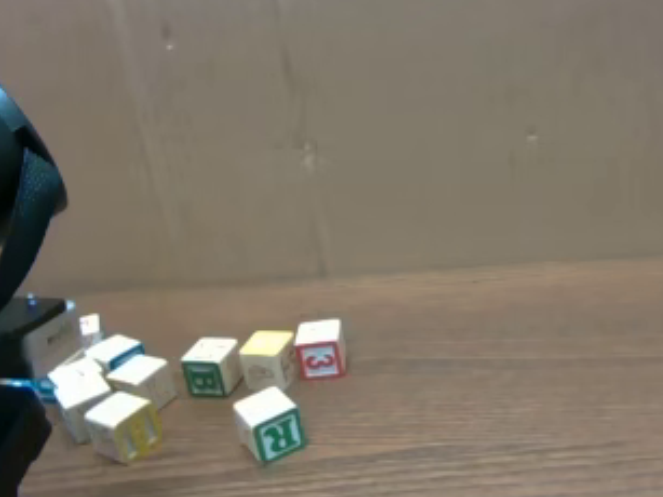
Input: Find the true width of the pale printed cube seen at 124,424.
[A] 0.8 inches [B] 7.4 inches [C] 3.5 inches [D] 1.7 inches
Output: D
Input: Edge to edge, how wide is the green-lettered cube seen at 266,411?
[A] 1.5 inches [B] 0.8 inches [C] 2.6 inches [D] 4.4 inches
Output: A
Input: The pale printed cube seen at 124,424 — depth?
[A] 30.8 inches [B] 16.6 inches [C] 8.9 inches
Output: B
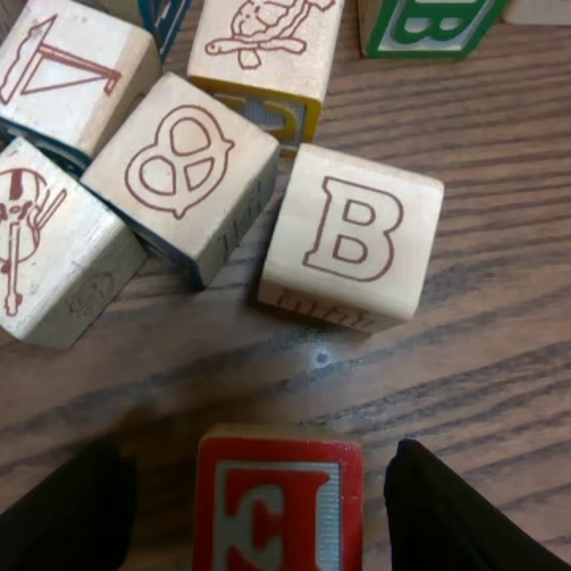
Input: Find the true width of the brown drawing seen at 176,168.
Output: 0.6 inches.
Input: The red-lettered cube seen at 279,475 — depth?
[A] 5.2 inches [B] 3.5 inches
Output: B
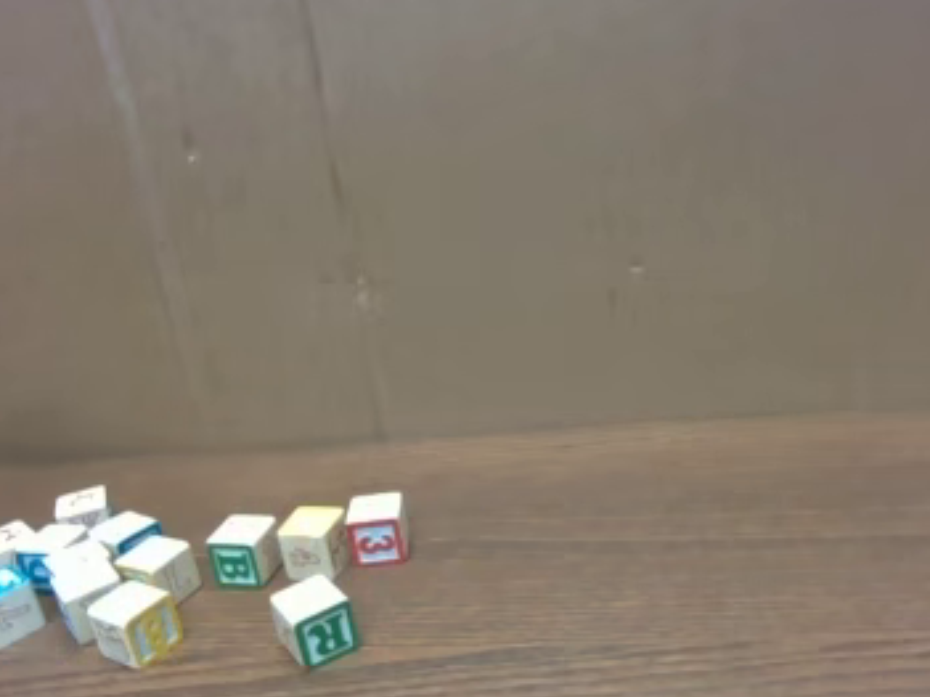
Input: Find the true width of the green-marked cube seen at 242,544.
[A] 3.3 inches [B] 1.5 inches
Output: B
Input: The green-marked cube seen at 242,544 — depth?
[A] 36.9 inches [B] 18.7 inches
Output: B
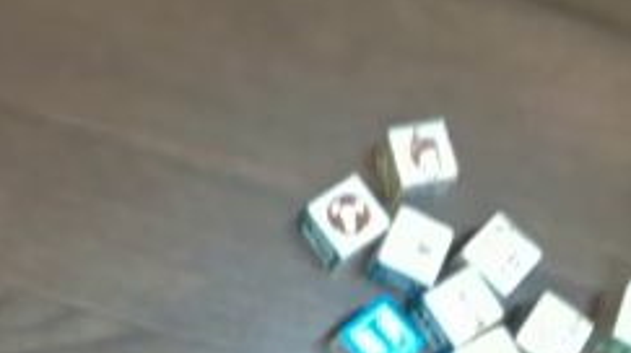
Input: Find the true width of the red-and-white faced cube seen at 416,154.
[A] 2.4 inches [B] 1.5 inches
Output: B
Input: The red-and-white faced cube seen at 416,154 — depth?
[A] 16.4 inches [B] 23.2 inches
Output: A
